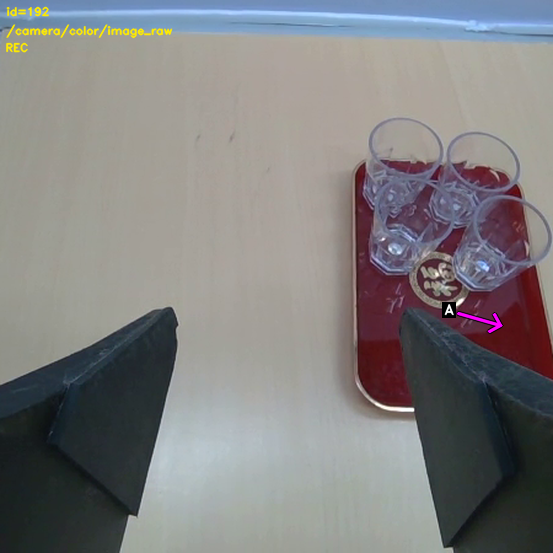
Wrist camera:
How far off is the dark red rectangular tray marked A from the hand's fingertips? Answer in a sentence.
From the fingertips, the distance to the dark red rectangular tray marked A comes to 31.0cm.
